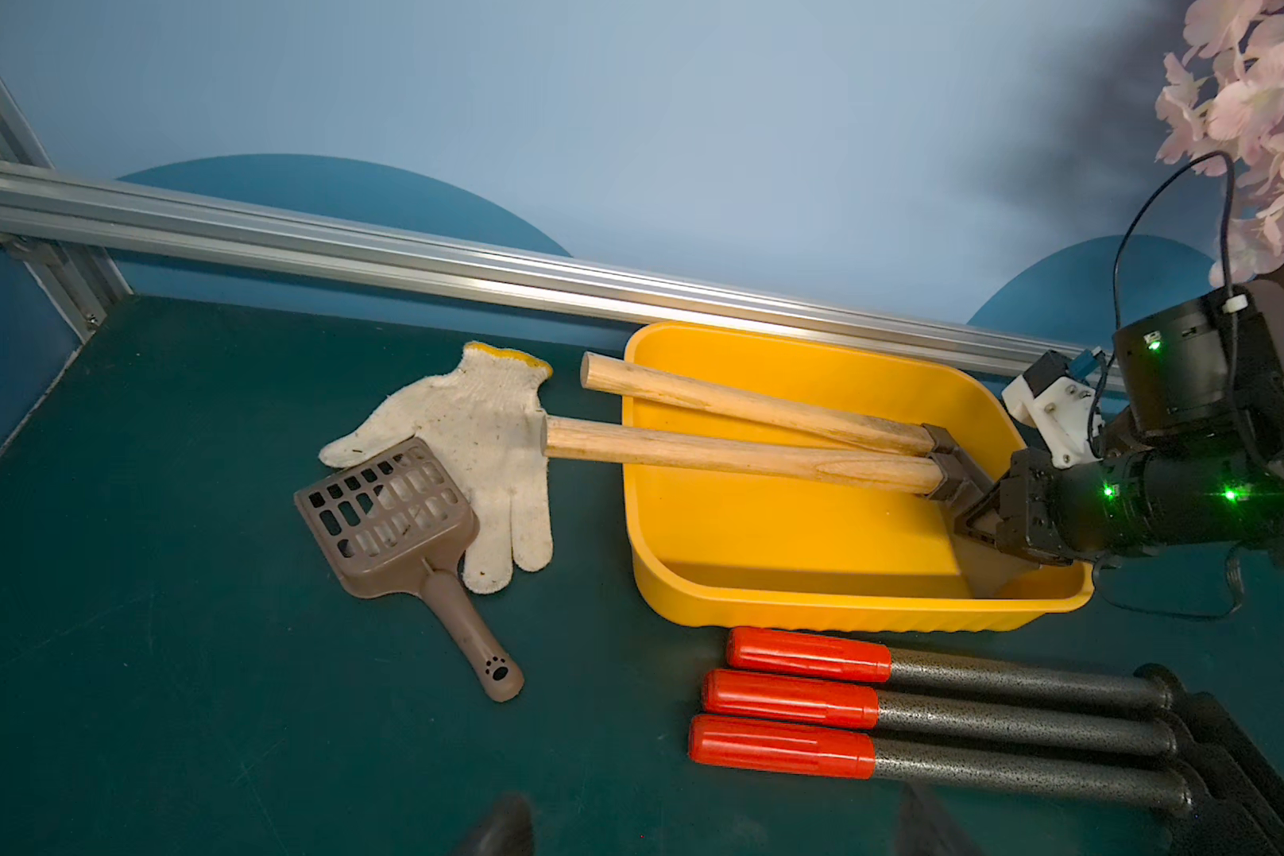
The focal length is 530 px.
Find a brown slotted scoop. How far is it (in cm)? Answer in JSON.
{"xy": [389, 516], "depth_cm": 32.9}
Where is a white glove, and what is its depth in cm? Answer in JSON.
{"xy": [474, 409], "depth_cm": 41.1}
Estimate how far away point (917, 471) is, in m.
0.455
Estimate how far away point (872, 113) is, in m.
0.406
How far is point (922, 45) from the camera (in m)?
0.379
